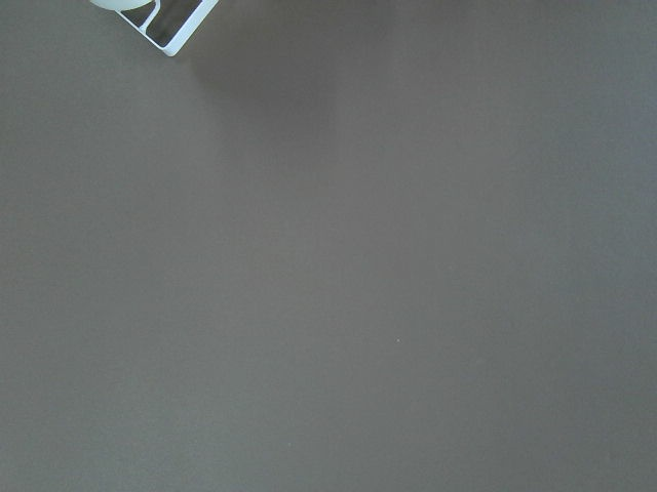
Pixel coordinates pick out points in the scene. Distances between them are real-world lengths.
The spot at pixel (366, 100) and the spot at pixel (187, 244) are 17.2 cm apart.
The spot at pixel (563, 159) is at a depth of 33.2 cm.
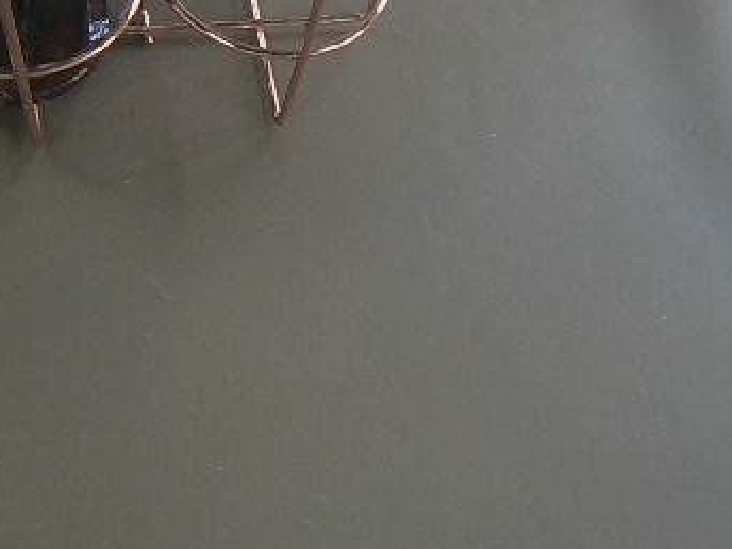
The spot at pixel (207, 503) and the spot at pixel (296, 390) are 5.0 cm apart.
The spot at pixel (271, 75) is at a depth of 40.1 cm.
